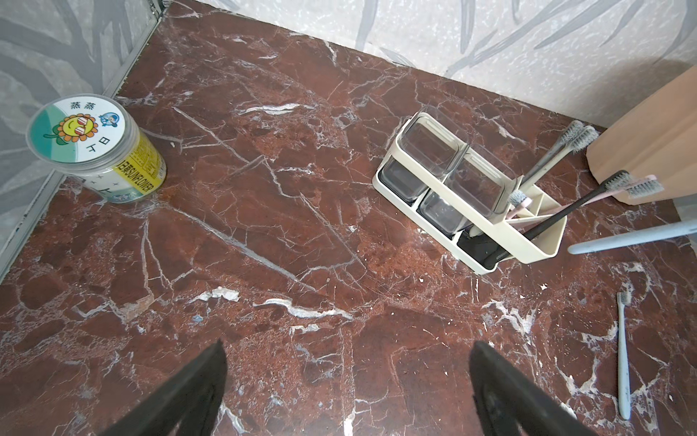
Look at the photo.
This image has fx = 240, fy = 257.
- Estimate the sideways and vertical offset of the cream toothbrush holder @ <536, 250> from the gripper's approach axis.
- right by 219 millimetres and down by 72 millimetres
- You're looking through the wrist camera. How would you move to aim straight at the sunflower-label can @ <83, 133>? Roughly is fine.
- left by 259 millimetres and up by 48 millimetres
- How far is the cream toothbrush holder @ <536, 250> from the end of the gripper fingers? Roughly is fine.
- 288 millimetres
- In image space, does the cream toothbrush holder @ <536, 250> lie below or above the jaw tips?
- above
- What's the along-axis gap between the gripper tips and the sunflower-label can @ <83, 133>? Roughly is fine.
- 187 millimetres
